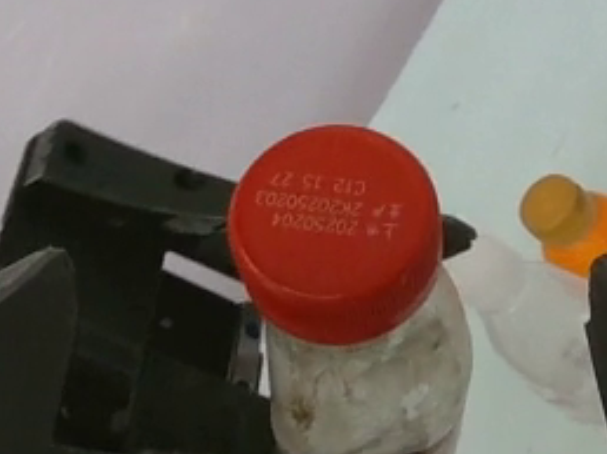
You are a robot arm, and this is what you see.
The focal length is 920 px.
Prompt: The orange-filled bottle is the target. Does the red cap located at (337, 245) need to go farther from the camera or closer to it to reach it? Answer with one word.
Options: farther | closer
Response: farther

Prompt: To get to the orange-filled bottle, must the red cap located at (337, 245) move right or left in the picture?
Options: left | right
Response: right

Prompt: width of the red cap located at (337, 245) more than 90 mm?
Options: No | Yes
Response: No

